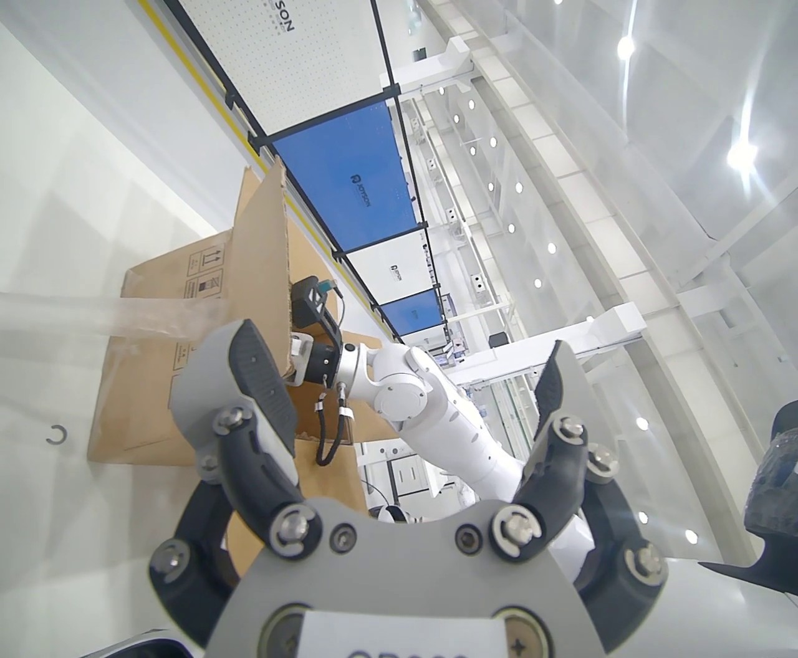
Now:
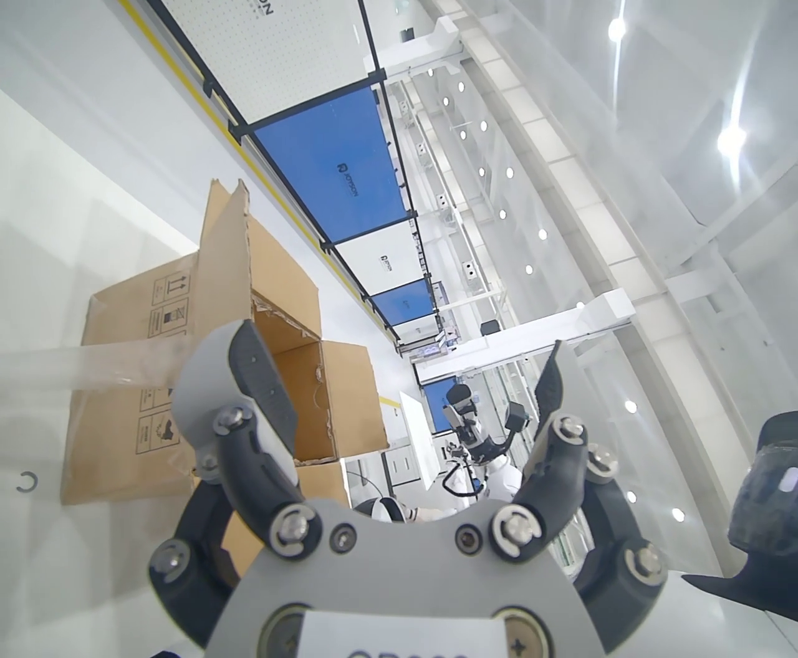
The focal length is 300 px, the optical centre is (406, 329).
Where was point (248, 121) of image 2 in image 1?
[267, 132]
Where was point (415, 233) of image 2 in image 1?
[425, 245]
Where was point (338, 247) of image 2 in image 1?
[349, 256]
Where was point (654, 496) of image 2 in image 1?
[667, 516]
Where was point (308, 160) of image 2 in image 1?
[323, 171]
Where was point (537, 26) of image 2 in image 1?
[547, 46]
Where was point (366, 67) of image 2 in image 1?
[381, 83]
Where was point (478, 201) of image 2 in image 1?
[487, 215]
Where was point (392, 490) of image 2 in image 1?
[398, 499]
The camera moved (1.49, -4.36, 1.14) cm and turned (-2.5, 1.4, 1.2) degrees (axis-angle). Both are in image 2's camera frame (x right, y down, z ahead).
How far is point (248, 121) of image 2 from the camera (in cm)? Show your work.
Same point in image 1: (267, 132)
Lens distortion: too large to triangulate
Depth by eye ~ 209.1 cm
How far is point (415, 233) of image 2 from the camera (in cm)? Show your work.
Same point in image 1: (425, 245)
Lens distortion: small
Corrected for the turn = (425, 245) rotated by (2.5, -1.4, -1.2) degrees = (416, 231)
Shift in y = 231 - 233 = -2 px, too small to triangulate
Depth by eye ~ 360.3 cm
